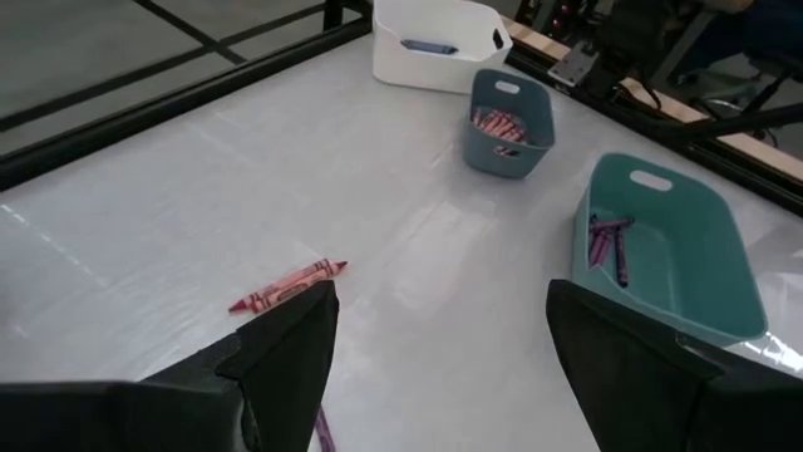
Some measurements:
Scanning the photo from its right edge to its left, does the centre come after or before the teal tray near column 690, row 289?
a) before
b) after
b) after
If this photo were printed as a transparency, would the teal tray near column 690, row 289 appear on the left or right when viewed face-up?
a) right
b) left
a) right
